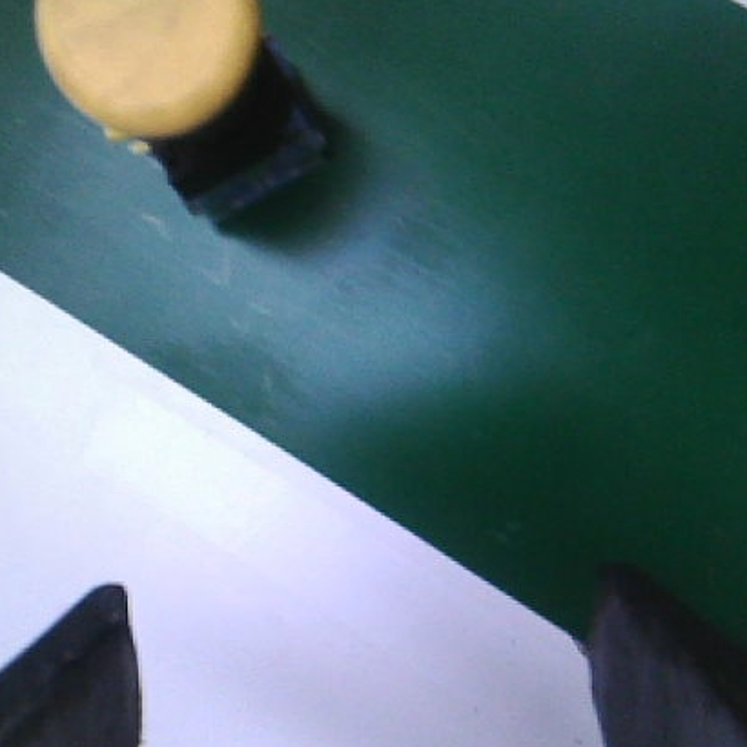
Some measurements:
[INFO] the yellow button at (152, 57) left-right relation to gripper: left
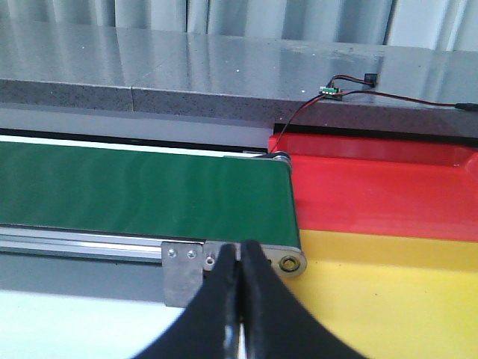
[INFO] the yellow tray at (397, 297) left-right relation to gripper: right
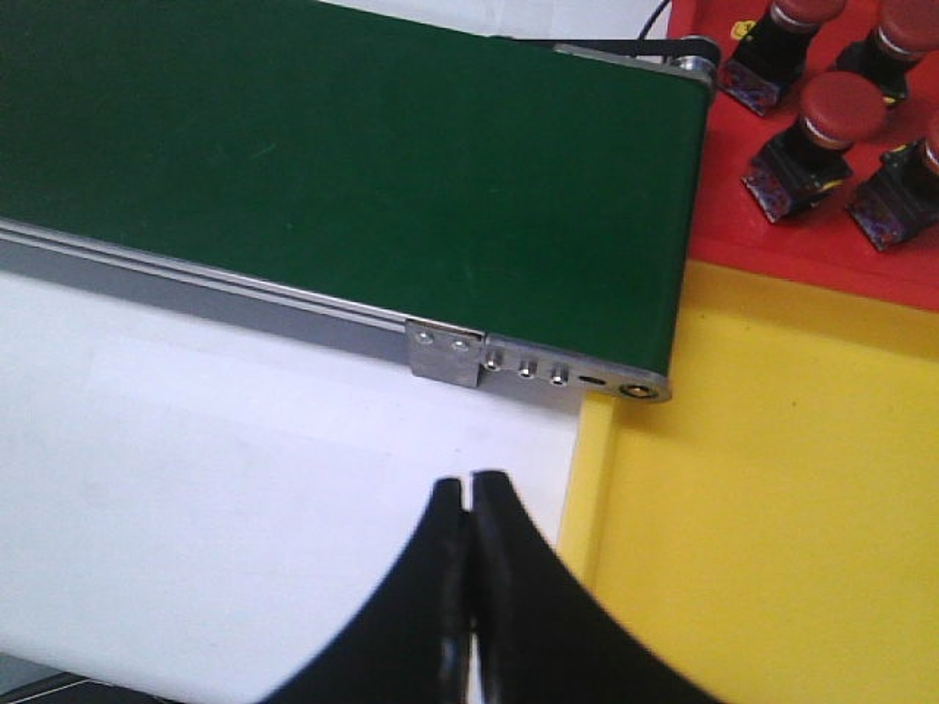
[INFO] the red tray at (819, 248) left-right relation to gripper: right
